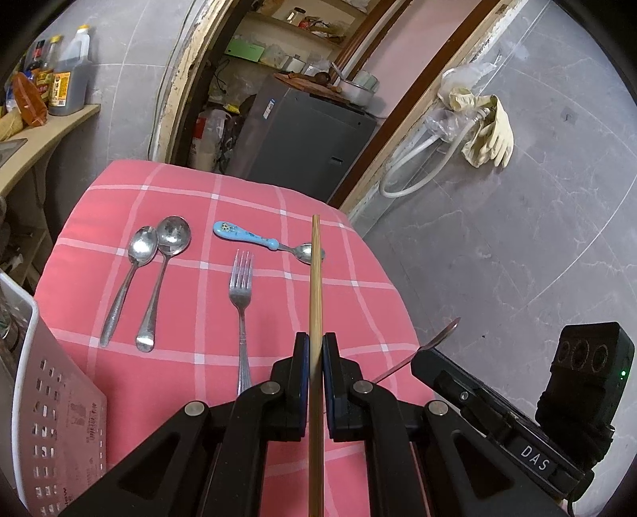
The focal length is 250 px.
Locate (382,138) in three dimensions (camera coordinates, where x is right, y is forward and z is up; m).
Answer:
(0.243, 0.762, 0.502)

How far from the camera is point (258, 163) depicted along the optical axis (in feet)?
3.296

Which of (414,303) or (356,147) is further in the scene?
(356,147)

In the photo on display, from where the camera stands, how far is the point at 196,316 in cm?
21.4

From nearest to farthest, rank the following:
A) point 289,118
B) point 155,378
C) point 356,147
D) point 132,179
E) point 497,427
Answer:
1. point 497,427
2. point 155,378
3. point 132,179
4. point 289,118
5. point 356,147

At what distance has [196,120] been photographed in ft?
3.608

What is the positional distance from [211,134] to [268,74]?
64.9 cm

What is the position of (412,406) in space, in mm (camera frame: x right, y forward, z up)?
(34, 71, -45)

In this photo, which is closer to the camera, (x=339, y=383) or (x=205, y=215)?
(x=339, y=383)

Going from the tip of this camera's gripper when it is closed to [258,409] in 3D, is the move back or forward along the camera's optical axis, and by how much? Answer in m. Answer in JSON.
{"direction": "back", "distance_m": 0.065}

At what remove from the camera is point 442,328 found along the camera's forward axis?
2.184 ft

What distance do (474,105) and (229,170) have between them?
1370 millimetres

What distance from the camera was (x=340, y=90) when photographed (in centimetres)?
94.0

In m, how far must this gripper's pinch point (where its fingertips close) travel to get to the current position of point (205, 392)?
0.119

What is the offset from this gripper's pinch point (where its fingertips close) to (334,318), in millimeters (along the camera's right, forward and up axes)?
(24, 159, -14)

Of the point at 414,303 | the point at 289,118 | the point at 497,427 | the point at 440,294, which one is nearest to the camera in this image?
the point at 497,427

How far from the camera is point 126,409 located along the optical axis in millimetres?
129

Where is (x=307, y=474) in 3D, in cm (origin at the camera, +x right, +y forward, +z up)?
(-0.6, 16.0, -16.8)

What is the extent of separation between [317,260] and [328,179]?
3.841 ft

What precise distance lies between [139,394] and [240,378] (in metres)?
0.094

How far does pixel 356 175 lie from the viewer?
871 mm

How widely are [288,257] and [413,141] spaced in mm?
666

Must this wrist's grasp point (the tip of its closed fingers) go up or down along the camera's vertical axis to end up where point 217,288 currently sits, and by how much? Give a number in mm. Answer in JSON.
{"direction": "up", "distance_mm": 23}

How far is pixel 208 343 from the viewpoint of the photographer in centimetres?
20.5

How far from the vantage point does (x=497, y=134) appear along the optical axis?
1.433ft

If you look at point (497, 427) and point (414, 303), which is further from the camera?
point (414, 303)

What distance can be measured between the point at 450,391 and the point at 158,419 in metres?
0.205
